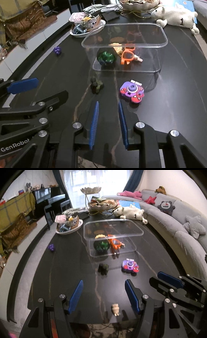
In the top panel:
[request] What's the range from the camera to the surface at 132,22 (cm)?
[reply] 56.6 centimetres.
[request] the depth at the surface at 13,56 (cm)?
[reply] Around 93.2 centimetres.
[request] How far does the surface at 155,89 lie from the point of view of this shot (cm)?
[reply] About 27.0 centimetres from the camera.
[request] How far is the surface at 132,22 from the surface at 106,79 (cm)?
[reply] It's about 43.8 centimetres.
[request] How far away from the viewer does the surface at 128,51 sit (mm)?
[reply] It's about 273 millimetres away.
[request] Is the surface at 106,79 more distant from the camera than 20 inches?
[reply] No
